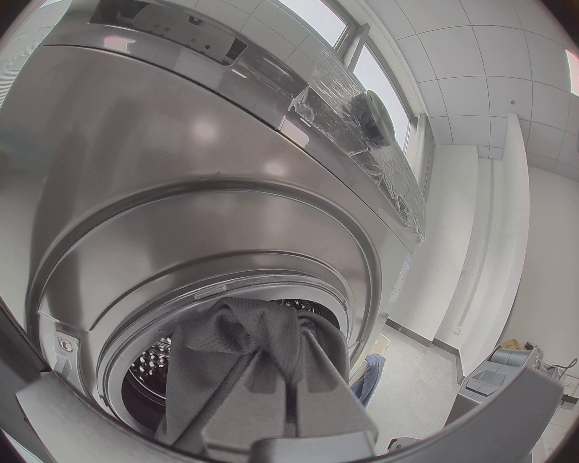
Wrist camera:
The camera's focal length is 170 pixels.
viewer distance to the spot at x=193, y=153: 7.7 cm
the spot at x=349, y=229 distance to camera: 17.7 cm
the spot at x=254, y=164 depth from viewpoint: 9.7 cm
